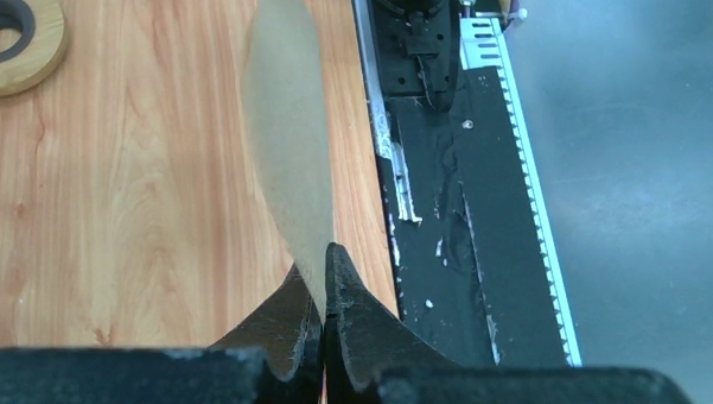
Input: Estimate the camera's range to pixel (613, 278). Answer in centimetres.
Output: 41
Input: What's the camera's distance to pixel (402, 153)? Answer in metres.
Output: 0.41
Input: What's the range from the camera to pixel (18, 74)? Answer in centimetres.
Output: 35
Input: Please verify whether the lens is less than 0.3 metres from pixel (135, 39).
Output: no
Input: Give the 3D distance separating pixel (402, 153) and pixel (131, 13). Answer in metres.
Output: 0.25
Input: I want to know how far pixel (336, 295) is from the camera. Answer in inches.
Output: 4
